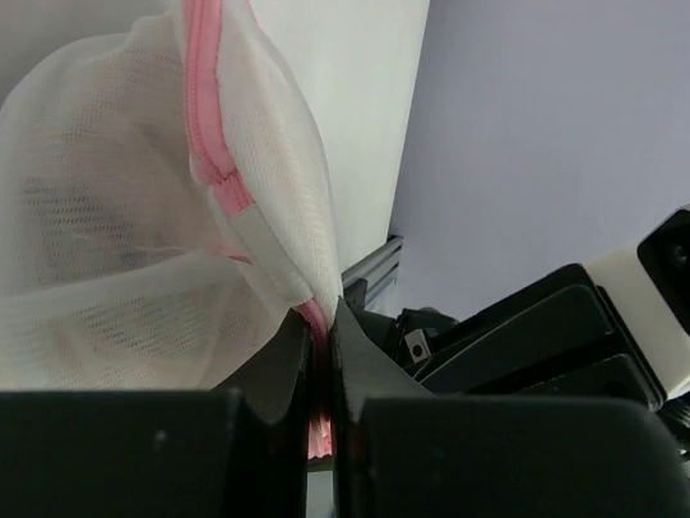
### Is the camera more than 7 centimetres away from the spot at pixel (167, 327)?
yes

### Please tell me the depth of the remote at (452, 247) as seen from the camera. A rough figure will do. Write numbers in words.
not in frame

### If I'm looking through this camera, how far away is the bag at (112, 234)? A rough figure will do. Write numbers in words.
sixteen centimetres

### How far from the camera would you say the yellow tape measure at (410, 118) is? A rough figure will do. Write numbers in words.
not in view

